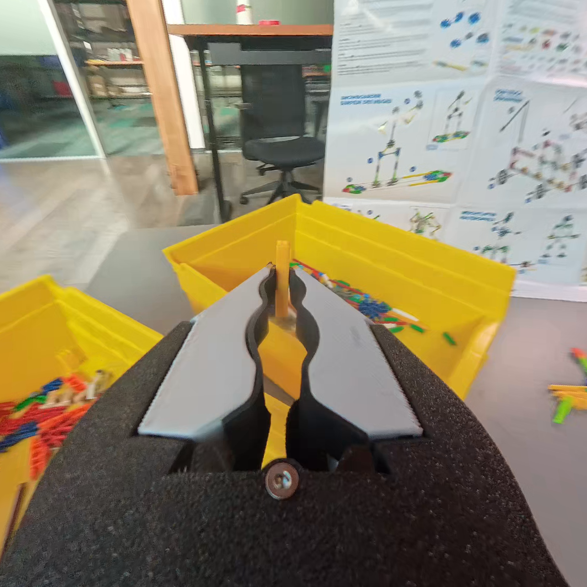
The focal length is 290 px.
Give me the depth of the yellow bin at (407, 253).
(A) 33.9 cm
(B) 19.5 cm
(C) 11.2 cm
A
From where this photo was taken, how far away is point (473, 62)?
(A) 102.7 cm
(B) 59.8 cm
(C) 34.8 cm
C
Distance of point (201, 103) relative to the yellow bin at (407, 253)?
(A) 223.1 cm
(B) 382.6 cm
B
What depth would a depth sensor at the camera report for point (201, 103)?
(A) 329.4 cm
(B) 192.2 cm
A
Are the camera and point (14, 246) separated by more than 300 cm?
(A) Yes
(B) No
B
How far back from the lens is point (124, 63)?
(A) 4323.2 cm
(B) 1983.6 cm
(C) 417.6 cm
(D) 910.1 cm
C
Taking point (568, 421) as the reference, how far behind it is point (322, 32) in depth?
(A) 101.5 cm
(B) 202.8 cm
A
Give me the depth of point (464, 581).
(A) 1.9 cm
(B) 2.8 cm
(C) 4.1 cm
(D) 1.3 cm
C
